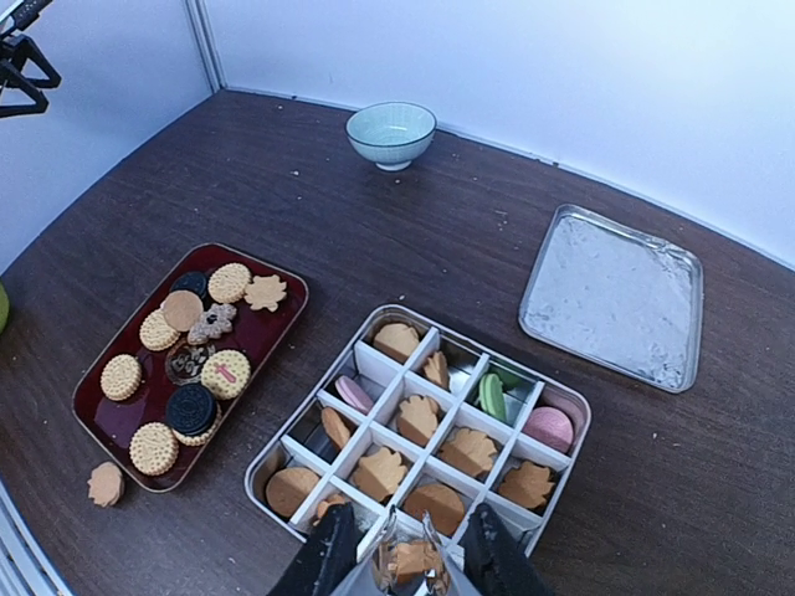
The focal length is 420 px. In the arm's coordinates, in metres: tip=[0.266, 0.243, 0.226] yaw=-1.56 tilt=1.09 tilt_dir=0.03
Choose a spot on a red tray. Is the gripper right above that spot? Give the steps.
Red tray: at (108, 421)
Spot straight below the gripper: (419, 561)
Gap right in the image ≈ -0.294 m
Gap up in the image ≈ 0.095 m
Image right, in the arm's axes = (cos(yaw), sin(yaw)) = (cos(-1.56), sin(-1.56)) = (0.011, -1.000)
Image up, in the arm's axes = (-sin(yaw), cos(yaw)) = (1.000, 0.011)
Move = gap right × image right + gap up × image up = -0.294 × (0.011, -1.000) + 0.095 × (1.000, 0.011) = (0.092, 0.295) m
Goal = tip + move = (0.266, 0.243) + (0.092, 0.295) = (0.358, 0.538) m
Distance to move = √(0.092² + 0.295²) = 0.309 m
Lined up (within 0.02 m)? 0.309 ≥ 0.02, so no
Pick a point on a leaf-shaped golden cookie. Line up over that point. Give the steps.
Leaf-shaped golden cookie: at (467, 452)
Spot straight below the gripper: (419, 561)
Gap right in the image ≈ 0.036 m
Gap up in the image ≈ 0.075 m
Image right, in the arm's axes = (cos(yaw), sin(yaw)) = (cos(-1.56), sin(-1.56)) = (0.011, -1.000)
Image up, in the arm's axes = (-sin(yaw), cos(yaw)) = (1.000, 0.011)
Move = gap right × image right + gap up × image up = 0.036 × (0.011, -1.000) + 0.075 × (1.000, 0.011) = (0.075, -0.035) m
Goal = tip + move = (0.266, 0.243) + (0.075, -0.035) = (0.341, 0.208) m
Distance to move = √(0.075² + (-0.035)²) = 0.083 m
Lined up already (within 0.02 m)? 0.083 ≥ 0.02, so no
